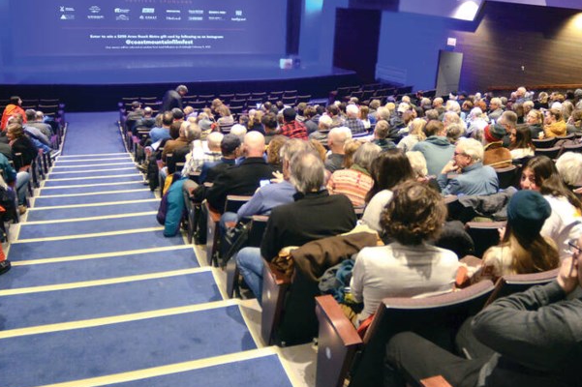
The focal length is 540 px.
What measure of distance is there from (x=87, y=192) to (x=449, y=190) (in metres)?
4.65

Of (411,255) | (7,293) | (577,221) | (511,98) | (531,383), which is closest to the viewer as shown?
(531,383)

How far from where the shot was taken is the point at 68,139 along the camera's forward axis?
11.4 metres

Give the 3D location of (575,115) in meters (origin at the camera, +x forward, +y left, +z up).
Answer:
(7.38, -4.03, 1.10)

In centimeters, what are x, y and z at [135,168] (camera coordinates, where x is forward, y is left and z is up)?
(828, 235, 39)

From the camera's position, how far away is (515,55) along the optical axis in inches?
524

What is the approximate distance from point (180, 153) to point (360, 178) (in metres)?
2.72

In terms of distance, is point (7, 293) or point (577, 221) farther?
point (7, 293)

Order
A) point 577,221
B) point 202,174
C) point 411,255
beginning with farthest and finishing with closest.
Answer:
point 202,174 > point 577,221 > point 411,255

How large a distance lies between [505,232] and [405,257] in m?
0.48

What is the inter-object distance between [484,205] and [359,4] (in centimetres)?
1498

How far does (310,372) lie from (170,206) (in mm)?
2654

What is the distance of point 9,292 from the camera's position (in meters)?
3.68

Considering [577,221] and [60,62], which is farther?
[60,62]

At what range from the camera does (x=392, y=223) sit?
2.15 meters

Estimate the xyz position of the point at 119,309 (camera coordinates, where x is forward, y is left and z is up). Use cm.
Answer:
(351, 107, -72)

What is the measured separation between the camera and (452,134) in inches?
211

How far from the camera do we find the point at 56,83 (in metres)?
13.7

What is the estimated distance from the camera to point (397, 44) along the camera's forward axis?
58.0 ft

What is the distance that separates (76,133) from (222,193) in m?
9.14

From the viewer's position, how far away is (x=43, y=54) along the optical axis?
51.4ft

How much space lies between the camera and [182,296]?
3.71 m

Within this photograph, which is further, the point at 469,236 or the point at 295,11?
the point at 295,11
